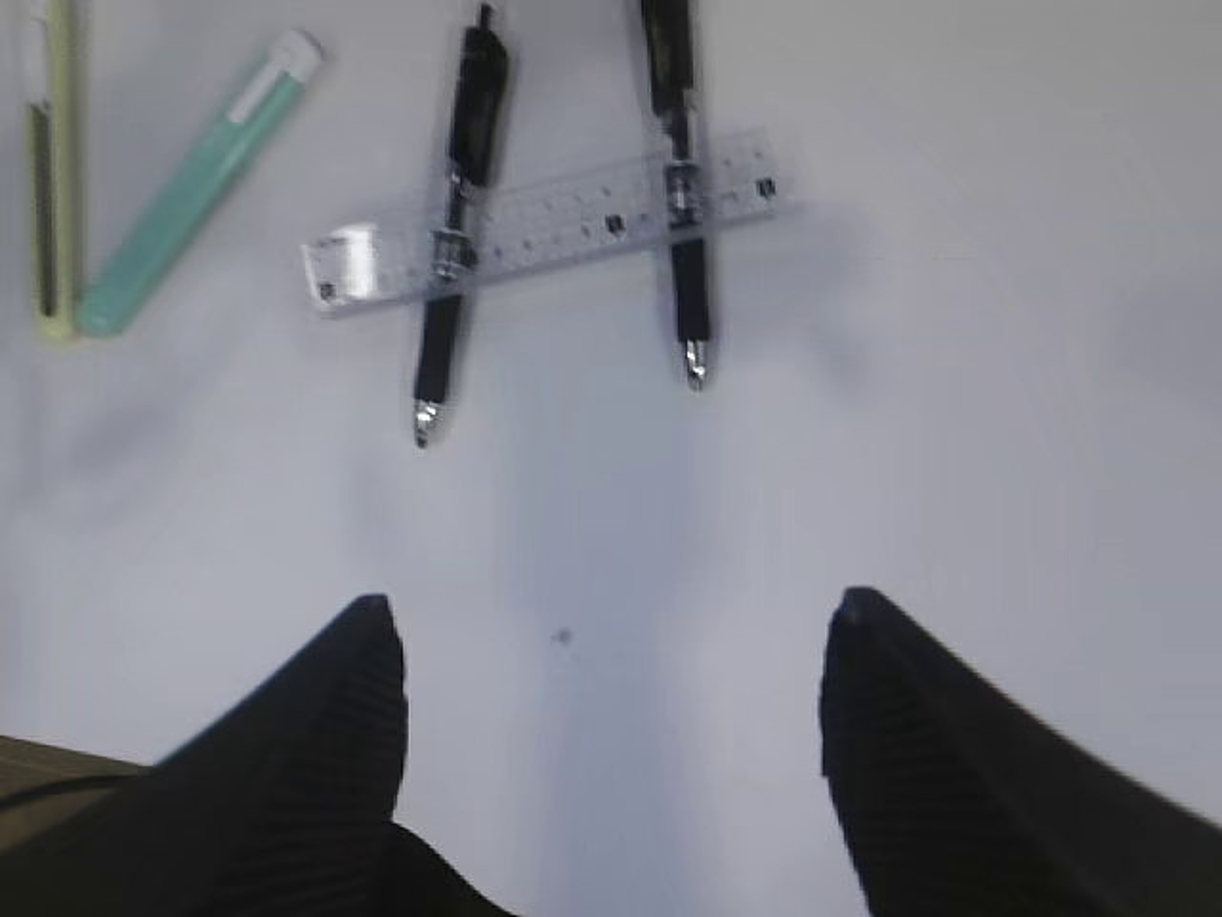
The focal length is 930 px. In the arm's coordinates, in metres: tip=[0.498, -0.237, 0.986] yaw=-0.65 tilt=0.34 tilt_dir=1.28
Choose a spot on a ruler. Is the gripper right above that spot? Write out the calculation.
Ruler: at (554, 226)
Spot straight below the gripper: (668, 437)
Error right in the picture ≈ -0.038 m
Error up in the picture ≈ 0.070 m
Picture right, in the arm's axes = (cos(yaw), sin(yaw)) = (cos(-0.65), sin(-0.65)) = (0.796, -0.605)
Picture up, in the arm's axes = (-sin(yaw), cos(yaw)) = (0.605, 0.796)
Move = error right * picture right + error up * picture up = -0.038 * (0.796, -0.605) + 0.070 * (0.605, 0.796) = (0.012, 0.079) m
New position = tip + move = (0.498, -0.237) + (0.012, 0.079) = (0.510, -0.158) m
Distance to move = sqrt(0.012^2 + 0.079^2) = 0.080 m
Lined up (within 0.02 m)? 0.080 >= 0.02, so no
